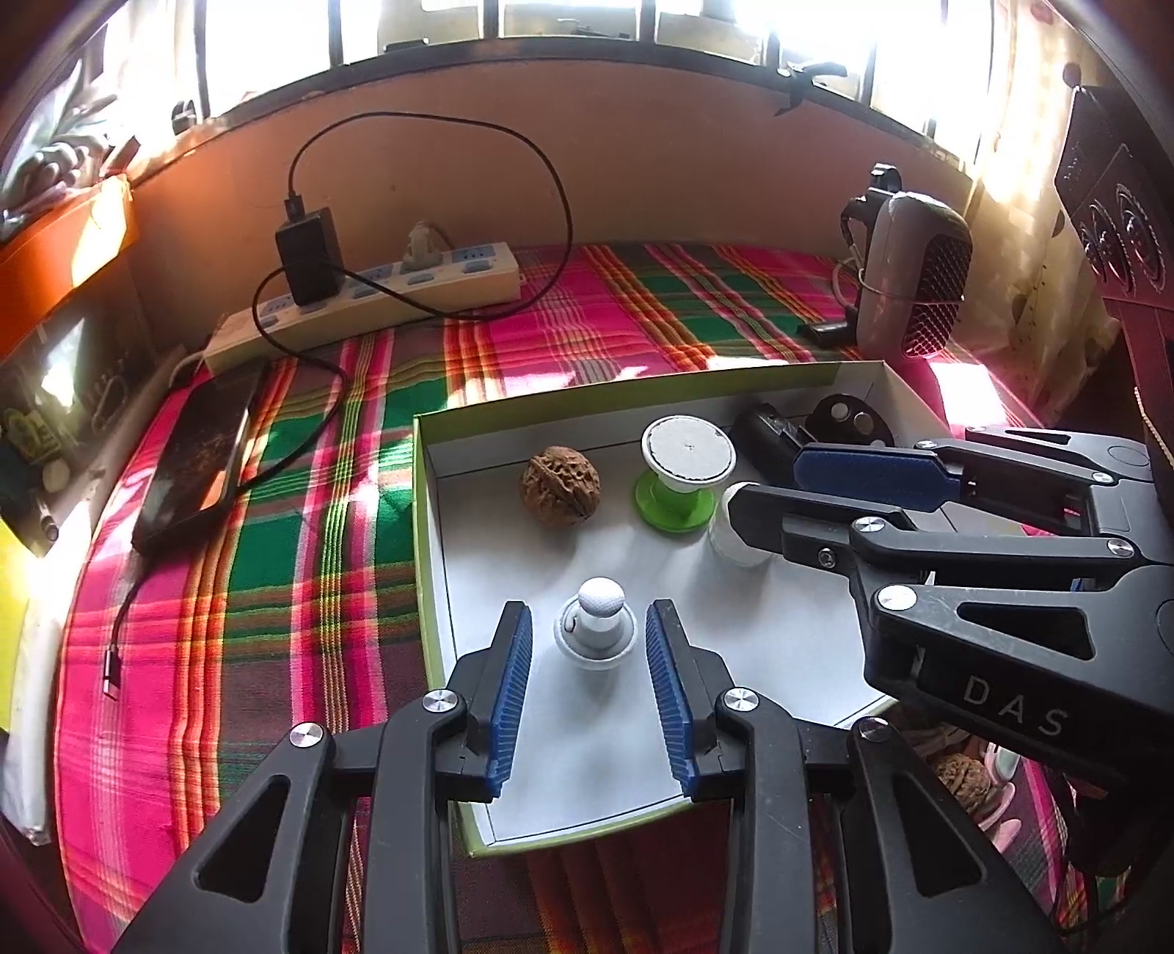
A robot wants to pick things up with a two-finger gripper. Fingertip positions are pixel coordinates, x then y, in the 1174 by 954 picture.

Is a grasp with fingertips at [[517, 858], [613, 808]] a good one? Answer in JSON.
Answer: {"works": false, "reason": "too_narrow"}

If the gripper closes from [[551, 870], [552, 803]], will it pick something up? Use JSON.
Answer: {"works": true}

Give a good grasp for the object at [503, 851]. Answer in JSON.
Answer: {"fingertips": [[564, 784], [569, 884]]}

